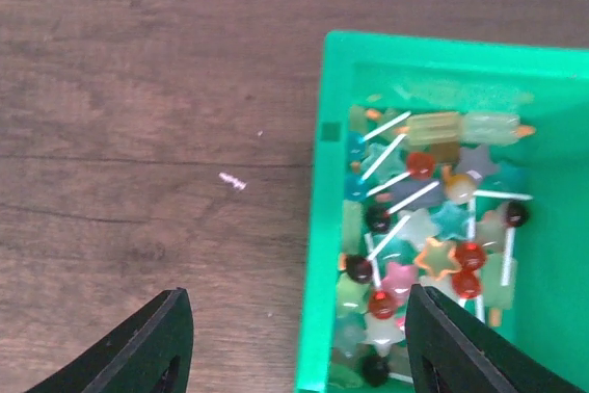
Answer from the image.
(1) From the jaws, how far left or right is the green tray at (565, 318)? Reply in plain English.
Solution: Something like 11.3 cm right.
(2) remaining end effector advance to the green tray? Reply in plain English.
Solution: Estimated 5.5 cm.
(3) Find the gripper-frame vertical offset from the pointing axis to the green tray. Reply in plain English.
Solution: Looks like 6.0 cm down.
